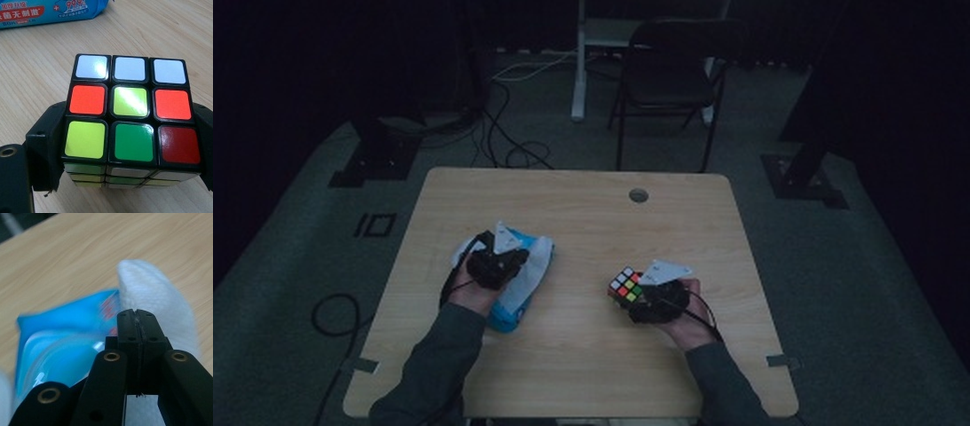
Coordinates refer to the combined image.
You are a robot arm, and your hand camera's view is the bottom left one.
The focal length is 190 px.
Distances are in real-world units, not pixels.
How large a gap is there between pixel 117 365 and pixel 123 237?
0.29m

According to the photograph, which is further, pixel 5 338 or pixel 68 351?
pixel 5 338

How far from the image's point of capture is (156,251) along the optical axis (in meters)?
0.28

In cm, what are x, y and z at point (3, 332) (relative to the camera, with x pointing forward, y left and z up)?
(25.7, 13.3, -1.7)

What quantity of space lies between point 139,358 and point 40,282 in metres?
0.25

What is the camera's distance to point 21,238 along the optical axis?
0.36 metres

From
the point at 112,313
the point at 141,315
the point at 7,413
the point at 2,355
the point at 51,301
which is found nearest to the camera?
the point at 141,315

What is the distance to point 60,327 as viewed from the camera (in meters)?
0.16

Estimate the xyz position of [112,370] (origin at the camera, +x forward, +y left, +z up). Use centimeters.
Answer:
(6.5, -0.2, -1.7)

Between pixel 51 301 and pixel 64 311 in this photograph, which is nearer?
pixel 64 311

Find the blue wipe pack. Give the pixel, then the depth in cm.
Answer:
(61, 346), 14.6 cm

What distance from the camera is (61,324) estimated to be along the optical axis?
161 millimetres

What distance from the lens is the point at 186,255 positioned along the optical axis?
0.27 m

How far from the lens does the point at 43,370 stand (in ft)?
0.46

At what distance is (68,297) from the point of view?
0.877 ft

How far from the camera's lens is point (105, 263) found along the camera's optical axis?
0.949 ft

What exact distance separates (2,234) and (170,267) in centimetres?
157.2

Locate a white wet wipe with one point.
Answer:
[154,296]

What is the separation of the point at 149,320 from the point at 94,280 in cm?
19.1
